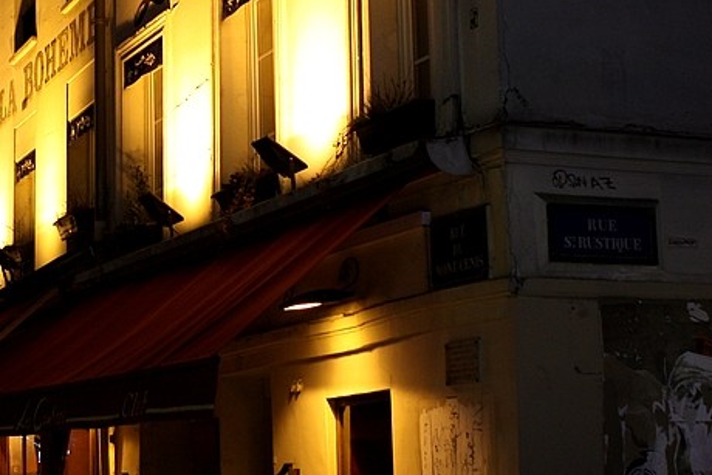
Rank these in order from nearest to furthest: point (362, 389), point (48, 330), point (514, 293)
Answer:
point (514, 293), point (362, 389), point (48, 330)

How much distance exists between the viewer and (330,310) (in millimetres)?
11920

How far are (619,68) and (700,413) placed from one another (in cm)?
217

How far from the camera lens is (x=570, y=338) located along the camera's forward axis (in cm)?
972

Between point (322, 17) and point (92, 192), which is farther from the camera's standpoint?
point (92, 192)

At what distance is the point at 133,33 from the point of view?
16.2 m

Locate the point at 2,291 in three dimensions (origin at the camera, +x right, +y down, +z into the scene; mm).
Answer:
(-4341, 674, 19540)

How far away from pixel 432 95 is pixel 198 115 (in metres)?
4.26

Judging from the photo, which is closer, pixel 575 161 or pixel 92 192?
pixel 575 161

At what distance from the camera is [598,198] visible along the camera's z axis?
994 centimetres

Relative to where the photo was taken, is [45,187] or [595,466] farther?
[45,187]

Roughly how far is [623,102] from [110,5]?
8.03 meters

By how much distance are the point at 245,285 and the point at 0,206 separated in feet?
36.2

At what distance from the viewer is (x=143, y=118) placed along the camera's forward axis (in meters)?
16.0

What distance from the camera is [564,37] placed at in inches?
397

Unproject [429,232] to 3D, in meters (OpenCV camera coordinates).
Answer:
(0.47, -0.03, 10.50)

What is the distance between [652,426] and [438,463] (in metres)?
1.36

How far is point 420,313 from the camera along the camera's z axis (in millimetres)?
10629

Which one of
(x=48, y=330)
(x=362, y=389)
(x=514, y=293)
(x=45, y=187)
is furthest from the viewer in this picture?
(x=45, y=187)

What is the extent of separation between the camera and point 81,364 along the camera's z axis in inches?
497

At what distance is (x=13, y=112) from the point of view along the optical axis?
820 inches

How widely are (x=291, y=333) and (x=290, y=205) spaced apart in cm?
121

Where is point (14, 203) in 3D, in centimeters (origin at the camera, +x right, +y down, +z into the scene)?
(-446, -44, 2081)
